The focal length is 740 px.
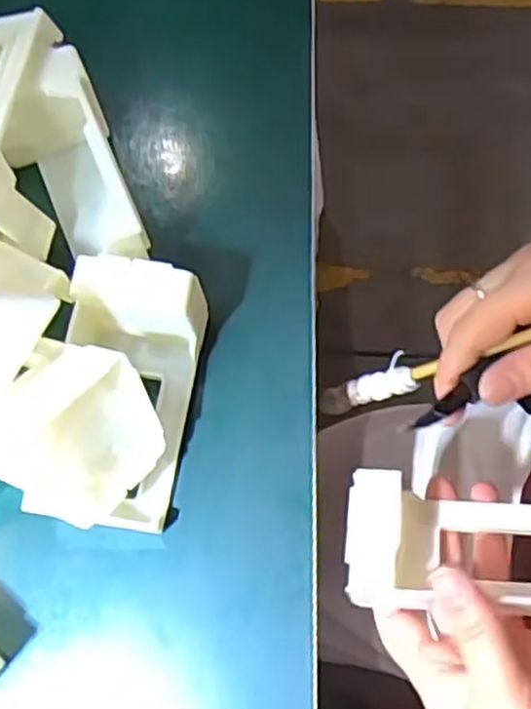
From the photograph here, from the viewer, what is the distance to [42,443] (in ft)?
1.003

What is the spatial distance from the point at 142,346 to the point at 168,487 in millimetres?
67

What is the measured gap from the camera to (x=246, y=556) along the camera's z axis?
0.326 m

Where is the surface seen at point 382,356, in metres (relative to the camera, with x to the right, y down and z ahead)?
(0.192, 0.004, 1.184)

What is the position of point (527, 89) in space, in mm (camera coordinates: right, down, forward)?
(503, -505, 1392)

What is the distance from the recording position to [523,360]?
312 millimetres

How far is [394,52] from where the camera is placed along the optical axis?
4.439 ft

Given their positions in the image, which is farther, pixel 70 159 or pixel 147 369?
pixel 70 159

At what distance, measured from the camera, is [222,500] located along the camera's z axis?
333 mm

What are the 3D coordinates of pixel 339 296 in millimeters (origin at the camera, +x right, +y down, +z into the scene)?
(124, -92, 1204)

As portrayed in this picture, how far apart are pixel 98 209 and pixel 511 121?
47.54 inches

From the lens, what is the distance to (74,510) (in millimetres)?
307

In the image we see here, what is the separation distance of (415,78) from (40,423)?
4.080ft

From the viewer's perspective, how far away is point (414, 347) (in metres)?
1.206

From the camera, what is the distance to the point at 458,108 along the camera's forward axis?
4.533 ft

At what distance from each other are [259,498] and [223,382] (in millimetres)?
57

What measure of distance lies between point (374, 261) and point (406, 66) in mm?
410

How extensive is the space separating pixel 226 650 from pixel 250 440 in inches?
3.60

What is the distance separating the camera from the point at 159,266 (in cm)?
31.1
